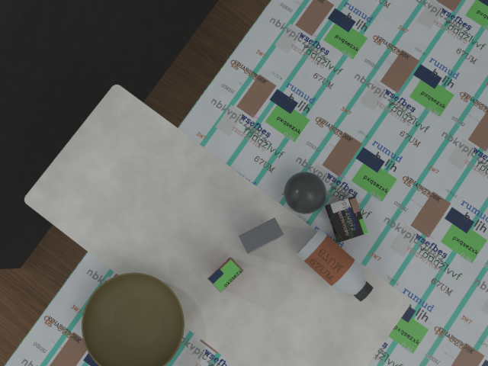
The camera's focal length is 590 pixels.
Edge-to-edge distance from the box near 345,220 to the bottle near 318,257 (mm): 5
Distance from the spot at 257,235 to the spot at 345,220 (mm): 183
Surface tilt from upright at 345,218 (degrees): 90
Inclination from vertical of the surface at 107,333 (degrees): 60
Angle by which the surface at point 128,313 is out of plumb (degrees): 90
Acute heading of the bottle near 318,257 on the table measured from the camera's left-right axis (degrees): 42
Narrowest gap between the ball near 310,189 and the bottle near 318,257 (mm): 27
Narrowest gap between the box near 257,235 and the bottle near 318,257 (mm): 37
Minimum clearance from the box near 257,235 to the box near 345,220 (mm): 86
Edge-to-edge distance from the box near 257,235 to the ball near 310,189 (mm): 36
